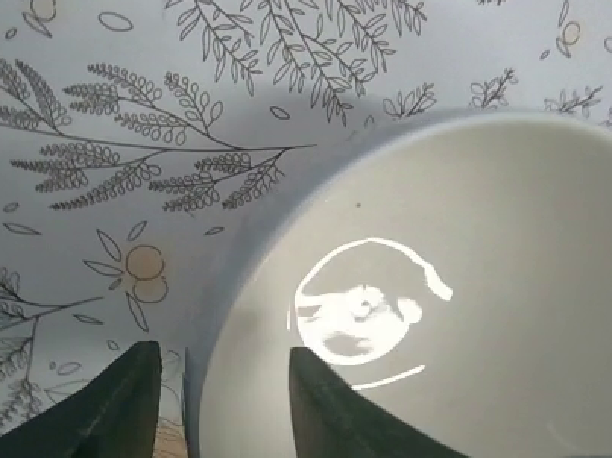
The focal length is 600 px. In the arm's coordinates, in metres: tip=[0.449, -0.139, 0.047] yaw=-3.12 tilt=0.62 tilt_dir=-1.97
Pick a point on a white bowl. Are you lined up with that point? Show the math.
White bowl: at (498, 273)
Spot straight below the gripper: (221, 356)
Gap right in the picture: about 0.075 m
Gap up in the picture: about 0.016 m
Picture right, in the arm's axes = (cos(yaw), sin(yaw)) = (cos(-3.12), sin(-3.12)) = (-1.000, -0.022)
Picture up, in the arm's axes = (-sin(yaw), cos(yaw)) = (0.022, -1.000)
Move = gap right * picture right + gap up * picture up = 0.075 * (-1.000, -0.022) + 0.016 * (0.022, -1.000) = (-0.075, -0.018) m
New position = tip + move = (0.449, -0.139) + (-0.075, -0.018) = (0.374, -0.157) m
Distance to move = sqrt((-0.075)^2 + (-0.018)^2) = 0.077 m
Lined up (within 0.02 m)? 0.077 >= 0.02, so no
